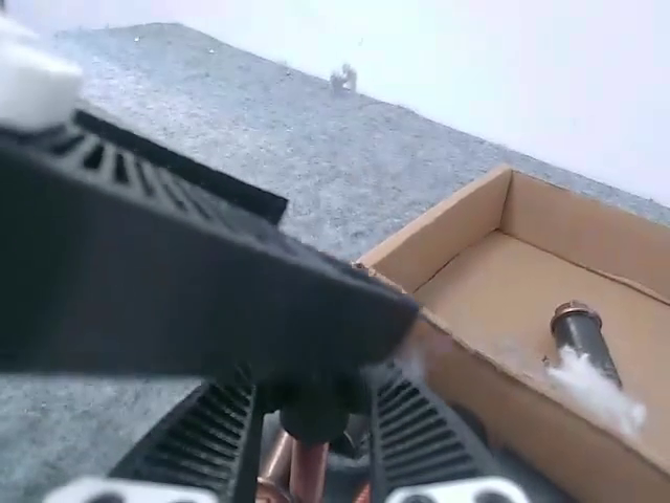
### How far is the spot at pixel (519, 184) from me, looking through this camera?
It's 302 millimetres away.

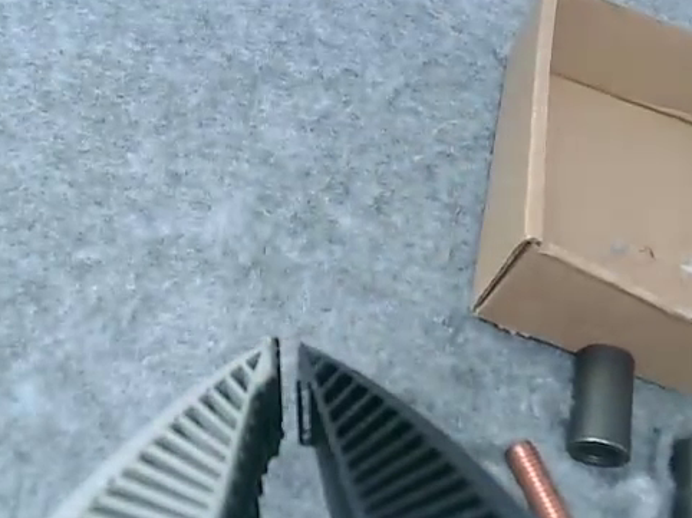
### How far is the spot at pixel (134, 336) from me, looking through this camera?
It's 190 millimetres away.

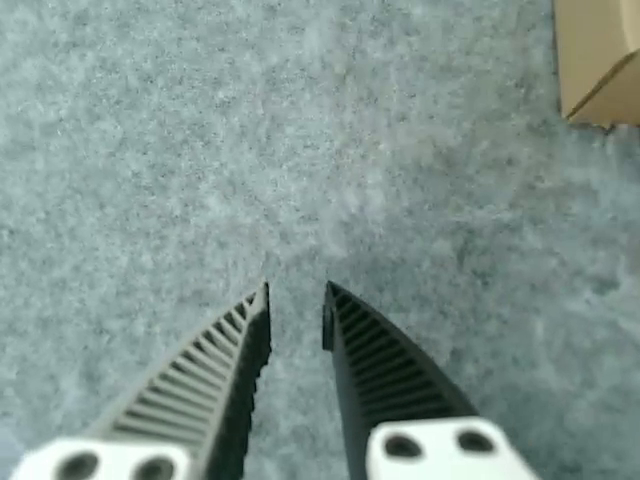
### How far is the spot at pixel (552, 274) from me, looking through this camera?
It's 149 millimetres away.

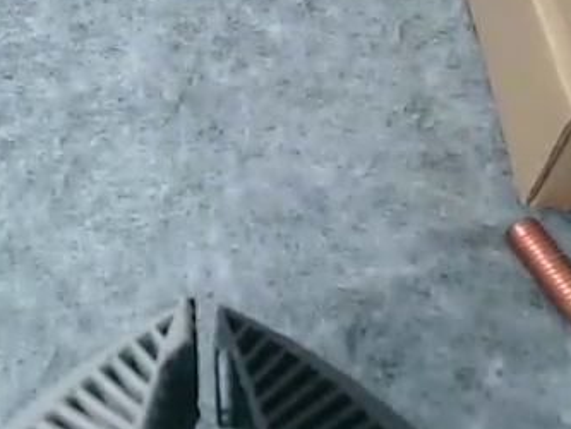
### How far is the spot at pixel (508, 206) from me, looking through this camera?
It's 194 millimetres away.

